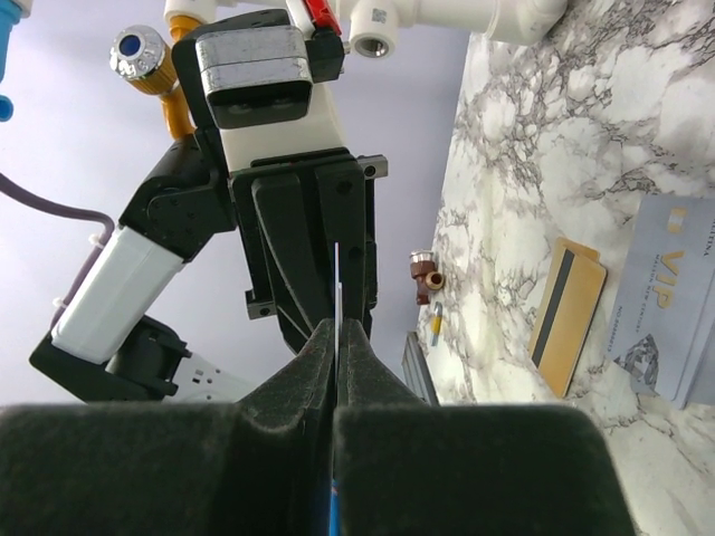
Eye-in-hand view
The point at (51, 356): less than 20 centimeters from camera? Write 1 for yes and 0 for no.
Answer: 0
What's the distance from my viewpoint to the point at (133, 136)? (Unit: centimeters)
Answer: 71.9 centimeters or so.
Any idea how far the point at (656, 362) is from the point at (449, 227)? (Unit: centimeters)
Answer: Approximately 44.0 centimeters.
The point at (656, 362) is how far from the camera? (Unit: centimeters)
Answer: Maybe 19.5 centimeters.
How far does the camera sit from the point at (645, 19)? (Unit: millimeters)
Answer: Around 237 millimeters.
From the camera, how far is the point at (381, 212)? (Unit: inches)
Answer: Roughly 30.4 inches from the viewpoint.
